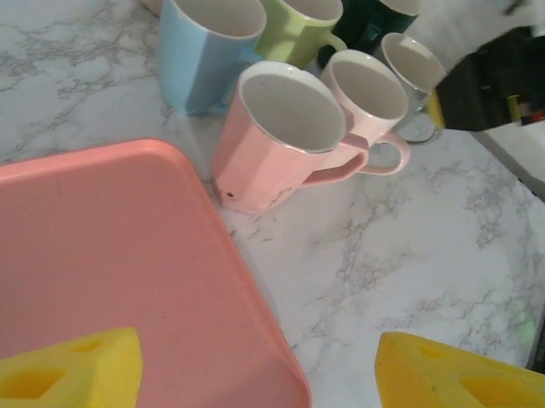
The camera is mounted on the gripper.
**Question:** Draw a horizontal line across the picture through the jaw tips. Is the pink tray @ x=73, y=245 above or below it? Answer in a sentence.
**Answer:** In the picture, the pink tray @ x=73, y=245 is above the jaw tips.

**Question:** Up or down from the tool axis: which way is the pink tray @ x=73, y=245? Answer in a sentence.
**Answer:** In the gripper's own frame, the vertical direction toward the pink tray @ x=73, y=245 is down.

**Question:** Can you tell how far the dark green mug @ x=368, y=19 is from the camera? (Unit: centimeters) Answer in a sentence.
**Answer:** In camera coordinates, the dark green mug @ x=368, y=19 has a depth of 40.0 centimeters.

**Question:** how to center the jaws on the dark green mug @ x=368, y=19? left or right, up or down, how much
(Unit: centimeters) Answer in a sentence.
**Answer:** Centering the claw on the dark green mug @ x=368, y=19 means moving it 11.1 centimeters right and 7.1 centimeters up.

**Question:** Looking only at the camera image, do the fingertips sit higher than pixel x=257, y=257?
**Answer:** No.

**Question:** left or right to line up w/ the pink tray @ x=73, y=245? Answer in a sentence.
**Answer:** Aligning the TCP with the pink tray @ x=73, y=245 requires a shift to the left.

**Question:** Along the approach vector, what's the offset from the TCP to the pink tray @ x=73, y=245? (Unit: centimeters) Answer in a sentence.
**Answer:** Depth-wise, along the approach, the pink tray @ x=73, y=245 lies in front of the fingers by 16.4 centimeters.

